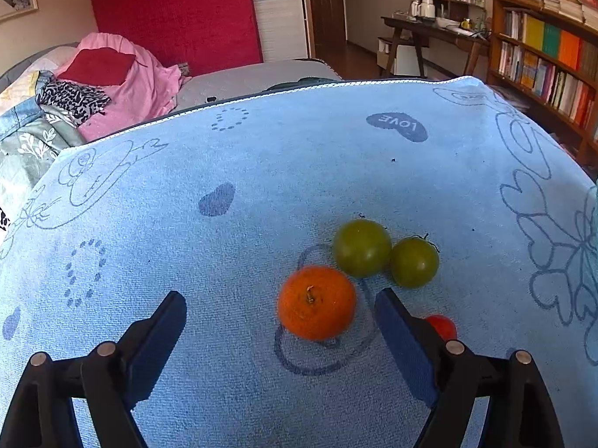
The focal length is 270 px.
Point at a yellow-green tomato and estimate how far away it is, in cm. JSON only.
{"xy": [361, 243], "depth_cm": 14.2}
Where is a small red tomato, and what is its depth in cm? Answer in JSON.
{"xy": [442, 324], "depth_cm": 10.9}
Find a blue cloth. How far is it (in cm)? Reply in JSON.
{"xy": [211, 202], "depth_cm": 21.7}
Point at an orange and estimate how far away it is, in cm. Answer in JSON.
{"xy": [318, 298], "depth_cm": 11.9}
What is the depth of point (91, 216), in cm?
22.2
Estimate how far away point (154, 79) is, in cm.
145.3
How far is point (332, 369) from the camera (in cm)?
12.2
